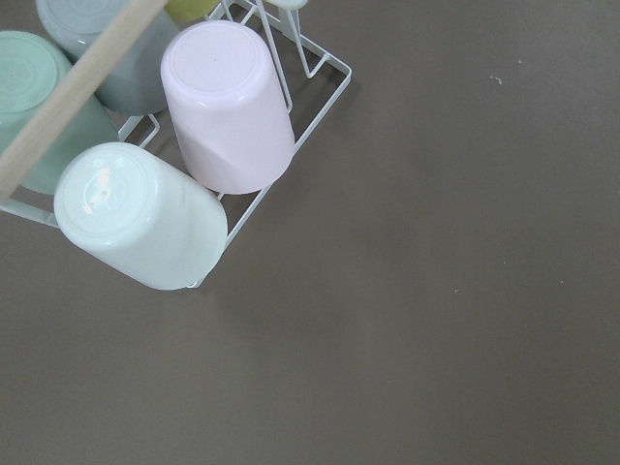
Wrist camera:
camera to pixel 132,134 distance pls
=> Around 38.6 cm.
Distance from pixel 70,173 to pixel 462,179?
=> Around 29.2 cm.
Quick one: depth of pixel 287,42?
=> Around 39.5 cm.
